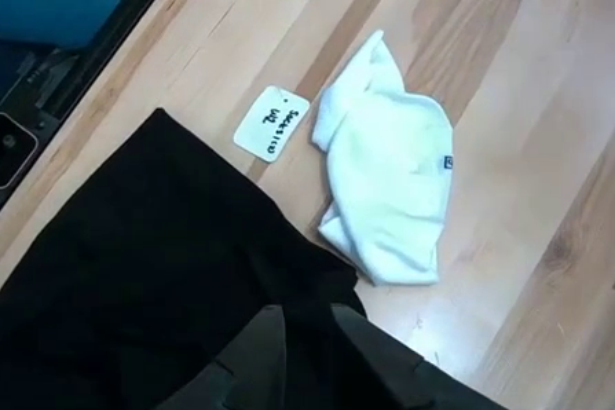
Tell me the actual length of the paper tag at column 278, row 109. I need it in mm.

Looks like 50 mm.

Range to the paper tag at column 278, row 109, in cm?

29.7 cm.

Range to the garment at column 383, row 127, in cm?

That's 27.8 cm.

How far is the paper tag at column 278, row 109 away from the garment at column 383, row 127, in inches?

approx 2.7 in

